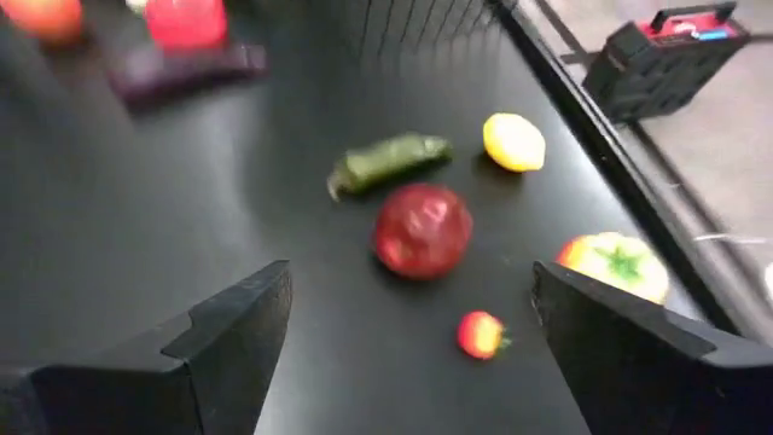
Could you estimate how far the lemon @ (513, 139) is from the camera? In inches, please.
15.4
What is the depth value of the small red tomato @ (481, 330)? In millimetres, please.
303
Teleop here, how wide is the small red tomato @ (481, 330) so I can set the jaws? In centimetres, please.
3.6
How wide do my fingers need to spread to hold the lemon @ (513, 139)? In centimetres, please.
5.8
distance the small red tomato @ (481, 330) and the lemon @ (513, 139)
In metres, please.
0.193
